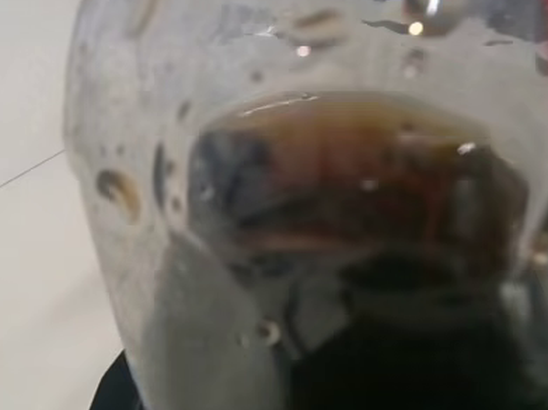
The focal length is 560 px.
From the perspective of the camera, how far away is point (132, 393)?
0.068 metres

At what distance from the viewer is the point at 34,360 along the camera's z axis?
0.717 ft

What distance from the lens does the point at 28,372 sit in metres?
0.214

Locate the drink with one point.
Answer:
[360,205]

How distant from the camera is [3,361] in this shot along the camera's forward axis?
217mm
